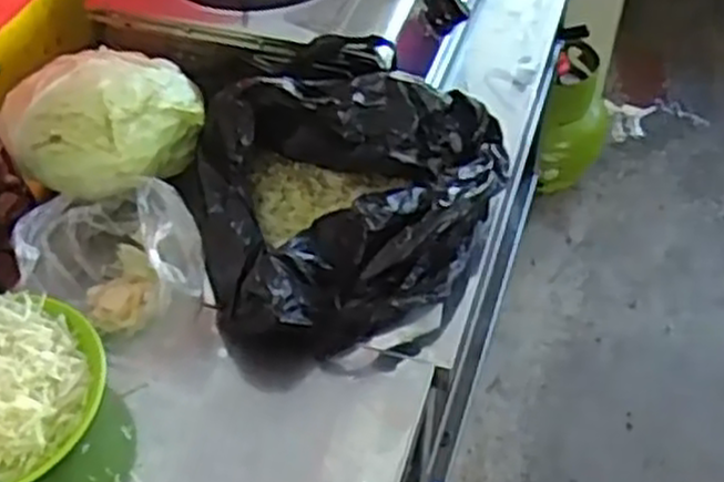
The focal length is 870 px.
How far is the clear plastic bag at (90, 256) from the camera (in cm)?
73.0
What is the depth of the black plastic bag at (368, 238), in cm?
77.8
